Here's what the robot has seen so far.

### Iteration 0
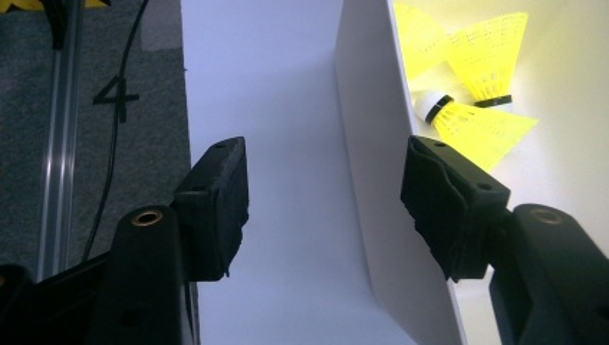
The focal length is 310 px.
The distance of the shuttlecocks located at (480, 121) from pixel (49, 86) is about 121 cm.
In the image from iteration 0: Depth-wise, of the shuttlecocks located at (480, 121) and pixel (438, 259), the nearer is pixel (438, 259).
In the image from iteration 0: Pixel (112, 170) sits 92 cm from the camera.

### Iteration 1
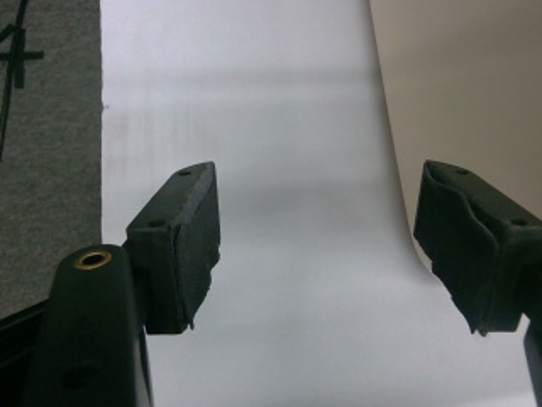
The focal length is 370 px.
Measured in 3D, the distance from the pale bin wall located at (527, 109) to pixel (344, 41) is 10 cm.
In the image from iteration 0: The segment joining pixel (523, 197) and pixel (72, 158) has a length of 111 cm.
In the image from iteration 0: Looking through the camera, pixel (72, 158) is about 93 cm away.
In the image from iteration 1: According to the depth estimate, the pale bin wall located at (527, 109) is 18 cm from the camera.
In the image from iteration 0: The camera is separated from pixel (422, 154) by 10 cm.
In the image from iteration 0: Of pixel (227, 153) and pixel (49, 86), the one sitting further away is pixel (49, 86).
